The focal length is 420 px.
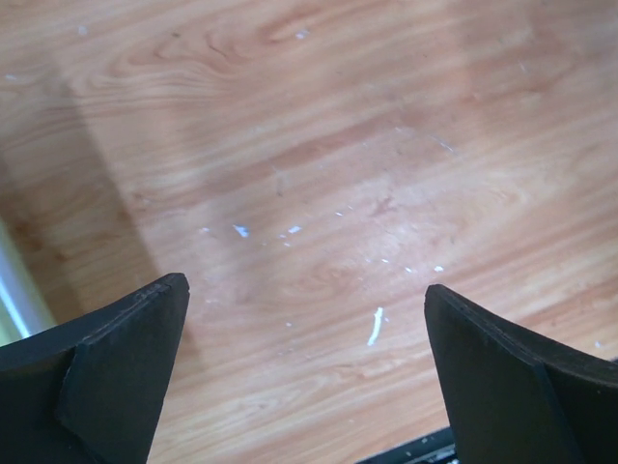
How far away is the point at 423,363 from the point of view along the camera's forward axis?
1.172 feet

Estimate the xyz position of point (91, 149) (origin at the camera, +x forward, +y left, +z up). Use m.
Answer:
(0.319, 0.168, 0.064)

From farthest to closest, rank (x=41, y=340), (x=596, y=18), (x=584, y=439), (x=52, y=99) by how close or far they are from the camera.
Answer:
(x=596, y=18) → (x=52, y=99) → (x=41, y=340) → (x=584, y=439)

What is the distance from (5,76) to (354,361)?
35.2cm

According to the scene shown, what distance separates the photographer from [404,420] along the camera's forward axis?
361 mm

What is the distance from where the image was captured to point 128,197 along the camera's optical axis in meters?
0.325

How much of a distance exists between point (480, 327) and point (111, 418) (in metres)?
0.089

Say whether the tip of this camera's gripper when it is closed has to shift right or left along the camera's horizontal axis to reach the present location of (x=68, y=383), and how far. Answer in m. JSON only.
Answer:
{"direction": "left", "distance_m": 0.043}

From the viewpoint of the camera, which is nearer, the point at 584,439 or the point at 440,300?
the point at 584,439

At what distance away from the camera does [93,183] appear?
1.056 feet

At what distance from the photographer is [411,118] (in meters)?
0.336

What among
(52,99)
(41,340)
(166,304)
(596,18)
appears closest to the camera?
(41,340)

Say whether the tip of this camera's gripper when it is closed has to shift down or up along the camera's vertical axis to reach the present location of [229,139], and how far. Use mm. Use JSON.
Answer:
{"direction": "up", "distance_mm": 92}

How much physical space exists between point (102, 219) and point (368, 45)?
0.249m

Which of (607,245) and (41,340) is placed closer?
(41,340)

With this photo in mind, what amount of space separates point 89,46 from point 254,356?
273mm

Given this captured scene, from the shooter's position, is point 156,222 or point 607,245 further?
point 607,245

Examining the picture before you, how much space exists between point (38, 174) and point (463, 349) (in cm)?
33.4

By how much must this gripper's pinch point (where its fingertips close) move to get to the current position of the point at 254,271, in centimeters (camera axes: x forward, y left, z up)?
(18.9, 4.3, -1.2)

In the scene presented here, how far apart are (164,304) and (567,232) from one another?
0.351 m

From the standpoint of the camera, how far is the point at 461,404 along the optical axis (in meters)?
0.112

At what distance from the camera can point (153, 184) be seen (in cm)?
32.6

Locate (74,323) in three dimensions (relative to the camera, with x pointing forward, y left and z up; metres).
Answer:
(0.096, 0.055, -0.021)

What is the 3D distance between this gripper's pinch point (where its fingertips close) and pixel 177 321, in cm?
4.5

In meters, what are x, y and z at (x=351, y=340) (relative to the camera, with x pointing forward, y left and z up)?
(0.351, -0.036, -0.091)

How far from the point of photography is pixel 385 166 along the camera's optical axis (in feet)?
1.110

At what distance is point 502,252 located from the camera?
0.353m
